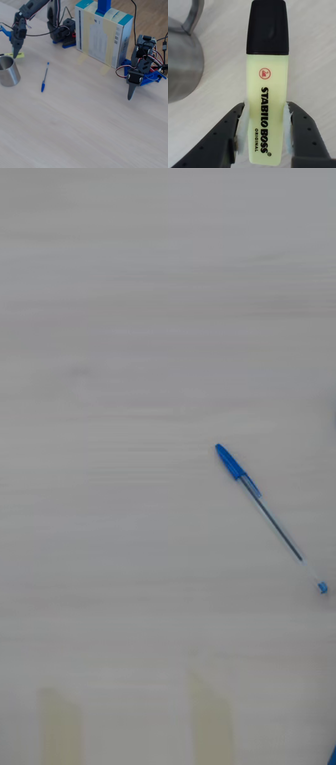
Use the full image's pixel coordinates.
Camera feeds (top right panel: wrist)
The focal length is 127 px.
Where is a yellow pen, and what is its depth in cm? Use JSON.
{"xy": [267, 73], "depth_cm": 11.1}
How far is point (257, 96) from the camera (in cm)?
11.7
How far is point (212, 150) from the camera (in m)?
0.070
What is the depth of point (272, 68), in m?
0.110
